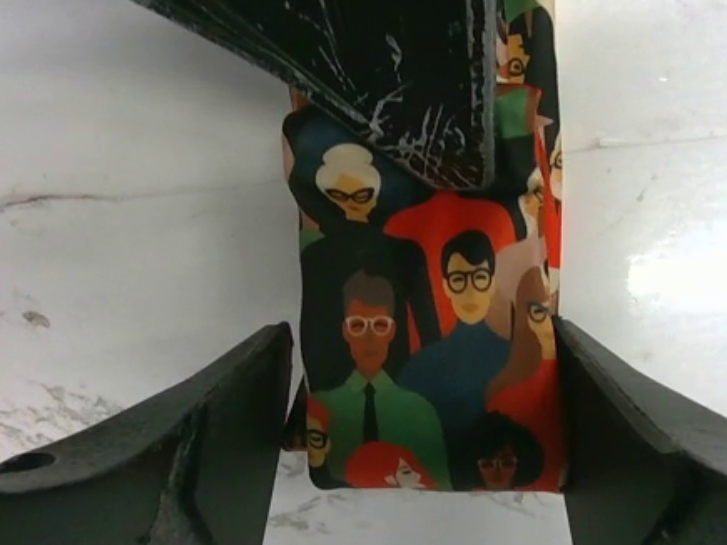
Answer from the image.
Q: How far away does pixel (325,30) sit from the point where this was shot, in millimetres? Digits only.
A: 101
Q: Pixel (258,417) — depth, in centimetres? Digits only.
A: 12.3
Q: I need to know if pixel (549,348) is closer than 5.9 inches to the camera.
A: Yes
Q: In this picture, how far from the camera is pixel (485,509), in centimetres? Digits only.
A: 16.5
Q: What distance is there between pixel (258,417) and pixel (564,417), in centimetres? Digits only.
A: 5.6
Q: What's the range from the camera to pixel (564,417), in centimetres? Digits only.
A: 12.0
